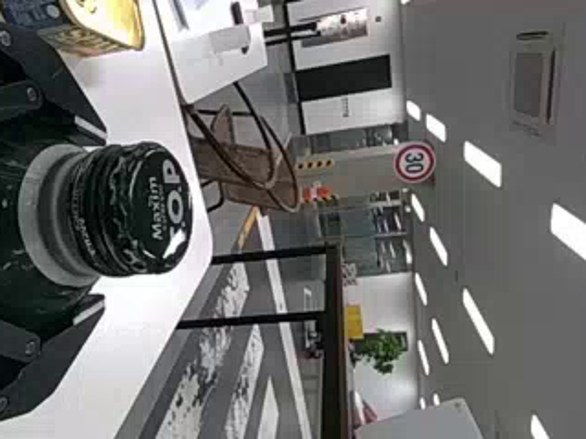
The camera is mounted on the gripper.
If I'm looking through this camera, how far away is point (160, 99)? Round it. 0.4 m
Would point (517, 90) be more than 9 m from the camera in this shot? no
Point (528, 310) closer than point (561, 141)? no
Length of the straight line joining point (572, 32) and point (475, 171)? Round it. 2.5 m
